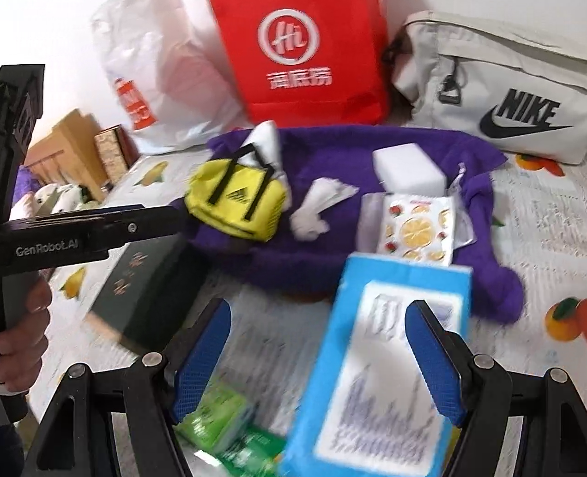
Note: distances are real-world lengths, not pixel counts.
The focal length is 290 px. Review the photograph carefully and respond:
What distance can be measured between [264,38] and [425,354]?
0.410m

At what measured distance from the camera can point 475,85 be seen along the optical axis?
26.0 centimetres

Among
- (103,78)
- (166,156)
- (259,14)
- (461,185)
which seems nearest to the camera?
(461,185)

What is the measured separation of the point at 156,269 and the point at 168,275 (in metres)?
0.012

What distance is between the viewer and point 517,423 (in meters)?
0.129

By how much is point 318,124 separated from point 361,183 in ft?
0.506

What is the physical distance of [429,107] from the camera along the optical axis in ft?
1.046

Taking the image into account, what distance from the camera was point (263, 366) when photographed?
8.72 inches

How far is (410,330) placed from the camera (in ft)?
0.347

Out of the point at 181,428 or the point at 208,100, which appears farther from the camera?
the point at 208,100

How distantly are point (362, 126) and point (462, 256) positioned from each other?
0.705 feet

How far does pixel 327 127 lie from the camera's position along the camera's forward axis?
35.6cm

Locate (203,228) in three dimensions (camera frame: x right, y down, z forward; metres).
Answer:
(-0.109, -0.012, 0.333)

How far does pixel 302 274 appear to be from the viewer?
0.233 metres

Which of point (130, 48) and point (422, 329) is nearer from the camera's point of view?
point (422, 329)

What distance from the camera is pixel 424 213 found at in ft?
0.750

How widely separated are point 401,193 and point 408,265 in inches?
3.74

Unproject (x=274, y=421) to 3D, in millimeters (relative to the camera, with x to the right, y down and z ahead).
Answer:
(-18, 143, 190)

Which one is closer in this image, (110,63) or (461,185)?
(461,185)

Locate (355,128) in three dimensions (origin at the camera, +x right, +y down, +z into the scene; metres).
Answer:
(0.078, -0.143, 0.341)

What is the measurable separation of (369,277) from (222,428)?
0.499 ft

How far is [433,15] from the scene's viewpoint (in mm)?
236

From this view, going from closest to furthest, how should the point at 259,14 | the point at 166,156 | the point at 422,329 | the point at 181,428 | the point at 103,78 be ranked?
1. the point at 422,329
2. the point at 181,428
3. the point at 259,14
4. the point at 166,156
5. the point at 103,78
